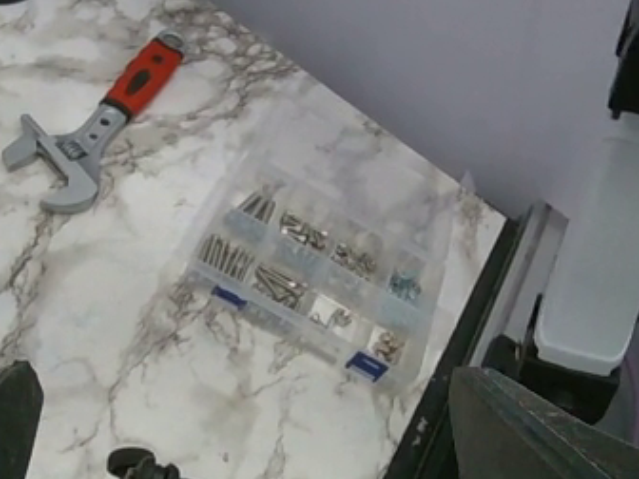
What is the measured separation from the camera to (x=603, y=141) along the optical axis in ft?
1.290

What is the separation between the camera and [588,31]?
0.704 meters

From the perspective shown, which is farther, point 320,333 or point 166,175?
point 166,175

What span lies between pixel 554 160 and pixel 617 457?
28.91 inches

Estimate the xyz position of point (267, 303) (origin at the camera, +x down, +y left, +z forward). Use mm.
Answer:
(50, 41, 582)

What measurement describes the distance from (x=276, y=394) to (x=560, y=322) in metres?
0.212

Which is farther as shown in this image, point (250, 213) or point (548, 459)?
point (250, 213)

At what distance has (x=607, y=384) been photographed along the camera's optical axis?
488mm

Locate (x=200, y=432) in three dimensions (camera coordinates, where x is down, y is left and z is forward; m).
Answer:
(0.135, 0.084, 0.511)

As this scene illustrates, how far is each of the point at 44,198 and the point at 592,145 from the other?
0.527 m

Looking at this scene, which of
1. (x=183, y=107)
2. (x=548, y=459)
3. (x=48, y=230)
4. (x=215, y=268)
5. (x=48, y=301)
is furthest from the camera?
(x=183, y=107)

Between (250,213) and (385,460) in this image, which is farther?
(250,213)

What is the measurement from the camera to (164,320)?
552 mm

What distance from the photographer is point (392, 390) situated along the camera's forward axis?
1.986 ft

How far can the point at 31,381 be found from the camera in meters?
0.143

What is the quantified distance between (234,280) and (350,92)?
0.336 meters

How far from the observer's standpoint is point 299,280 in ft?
2.043

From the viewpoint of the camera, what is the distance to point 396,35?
2.563 ft

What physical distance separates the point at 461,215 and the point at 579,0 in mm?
223

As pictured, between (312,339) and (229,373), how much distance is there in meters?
0.078

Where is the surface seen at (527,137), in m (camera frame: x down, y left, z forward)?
(-0.104, -0.214, 0.790)

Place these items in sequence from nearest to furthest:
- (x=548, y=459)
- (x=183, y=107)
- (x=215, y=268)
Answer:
(x=548, y=459) < (x=215, y=268) < (x=183, y=107)

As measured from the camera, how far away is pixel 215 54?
755mm
